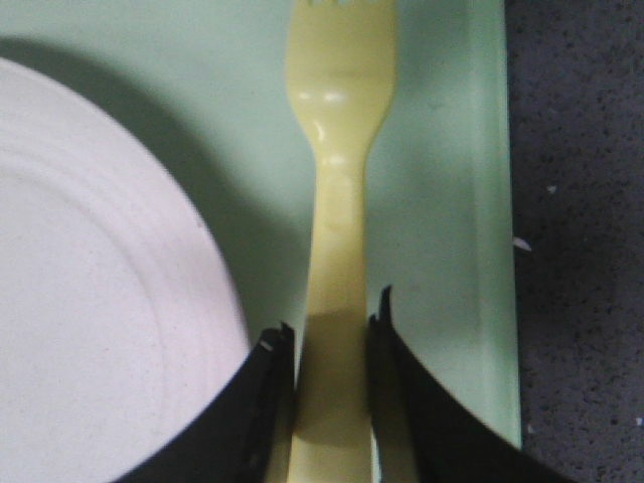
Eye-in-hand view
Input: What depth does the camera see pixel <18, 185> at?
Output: Approx. 17.8 cm
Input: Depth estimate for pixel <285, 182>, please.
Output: Approx. 18.0 cm
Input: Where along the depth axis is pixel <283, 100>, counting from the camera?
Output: Approx. 17.8 cm
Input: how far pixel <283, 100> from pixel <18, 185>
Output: Approx. 9.9 cm
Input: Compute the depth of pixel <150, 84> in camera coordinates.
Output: Approx. 17.9 cm
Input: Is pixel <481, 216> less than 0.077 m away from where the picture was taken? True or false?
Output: False
